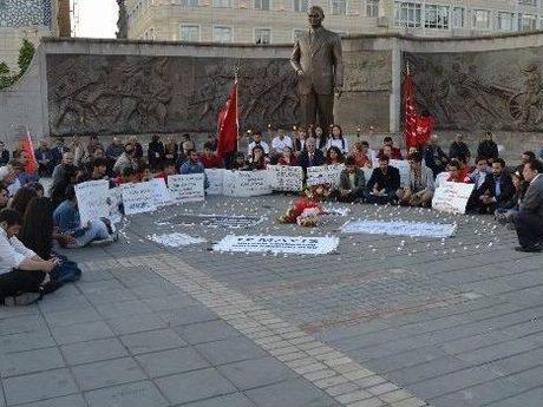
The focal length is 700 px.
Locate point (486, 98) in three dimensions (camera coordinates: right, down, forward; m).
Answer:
(6.90, -3.36, 22.40)

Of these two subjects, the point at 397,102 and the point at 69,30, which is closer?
the point at 397,102

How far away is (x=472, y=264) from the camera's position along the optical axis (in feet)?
29.6

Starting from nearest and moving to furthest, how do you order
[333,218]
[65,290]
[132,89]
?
[65,290] < [333,218] < [132,89]

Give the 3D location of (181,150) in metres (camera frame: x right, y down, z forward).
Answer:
(-2.74, -1.62, 21.44)

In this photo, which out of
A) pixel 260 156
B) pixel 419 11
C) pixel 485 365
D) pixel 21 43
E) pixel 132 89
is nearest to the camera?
pixel 485 365

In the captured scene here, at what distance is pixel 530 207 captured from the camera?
9862 mm

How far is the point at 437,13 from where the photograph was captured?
2492 inches

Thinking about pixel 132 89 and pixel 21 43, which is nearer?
pixel 132 89

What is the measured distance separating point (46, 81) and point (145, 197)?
8718 millimetres

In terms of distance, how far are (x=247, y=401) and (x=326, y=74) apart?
14.1 m

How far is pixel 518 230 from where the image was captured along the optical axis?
389 inches

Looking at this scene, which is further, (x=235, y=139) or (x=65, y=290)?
(x=235, y=139)

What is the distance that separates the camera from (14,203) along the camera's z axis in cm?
884

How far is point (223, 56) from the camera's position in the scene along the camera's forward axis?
78.0 ft

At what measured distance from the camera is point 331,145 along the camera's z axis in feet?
57.8

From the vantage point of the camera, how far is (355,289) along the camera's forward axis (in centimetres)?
791

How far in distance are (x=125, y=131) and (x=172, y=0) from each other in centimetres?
3160

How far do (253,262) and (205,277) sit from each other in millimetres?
977

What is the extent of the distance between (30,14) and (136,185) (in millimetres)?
34184

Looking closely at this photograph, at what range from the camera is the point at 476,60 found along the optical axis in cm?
2263

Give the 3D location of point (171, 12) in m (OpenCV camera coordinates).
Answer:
(-7.30, -14.01, 51.66)

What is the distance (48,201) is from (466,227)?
6.94 m
